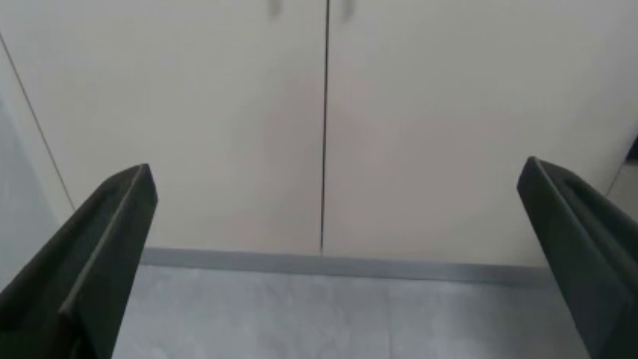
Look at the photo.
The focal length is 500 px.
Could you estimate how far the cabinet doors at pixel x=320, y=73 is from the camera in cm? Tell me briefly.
61.3 cm.
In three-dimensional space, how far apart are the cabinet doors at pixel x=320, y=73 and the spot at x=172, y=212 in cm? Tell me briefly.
Just about 34.5 cm.
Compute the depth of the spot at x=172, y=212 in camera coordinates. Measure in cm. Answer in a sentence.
That's 78.3 cm.
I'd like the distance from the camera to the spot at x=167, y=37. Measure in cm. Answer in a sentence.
That's 58.2 cm.
